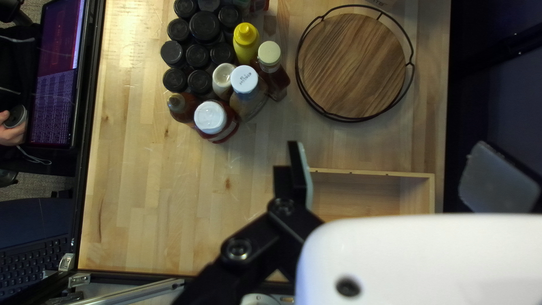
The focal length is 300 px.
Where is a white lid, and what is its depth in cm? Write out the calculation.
Location: (209, 115)
Opposite edges: (198, 107), (223, 128)
Span in the image = √((223 − 198)² + (128 − 107)²) = 33 px
True span ≈ 5.4 cm
Depth = focal length × true span / span in the image = 300 × 5.4 / 33 = 49.1 cm
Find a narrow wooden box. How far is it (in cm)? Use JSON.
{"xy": [354, 193], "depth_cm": 62.7}
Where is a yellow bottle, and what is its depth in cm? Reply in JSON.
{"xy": [245, 32], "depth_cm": 49.6}
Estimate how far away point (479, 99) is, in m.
0.773
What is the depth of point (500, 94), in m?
0.708
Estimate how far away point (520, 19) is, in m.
0.663
